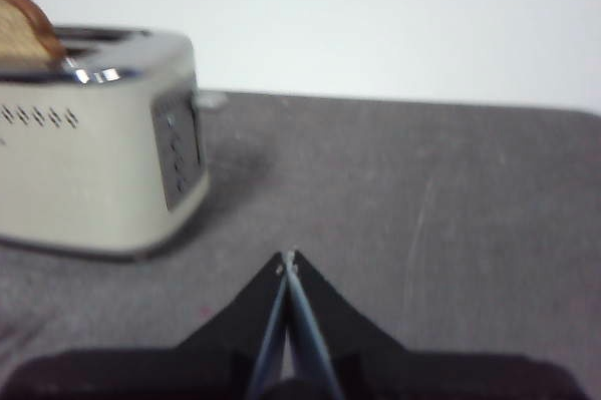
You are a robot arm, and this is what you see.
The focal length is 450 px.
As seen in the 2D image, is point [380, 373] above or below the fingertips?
Below

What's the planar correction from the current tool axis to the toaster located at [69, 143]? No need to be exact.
Left 16 cm and down 3 cm

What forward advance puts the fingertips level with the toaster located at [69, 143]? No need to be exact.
22 cm

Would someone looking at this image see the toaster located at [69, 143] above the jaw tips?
Yes

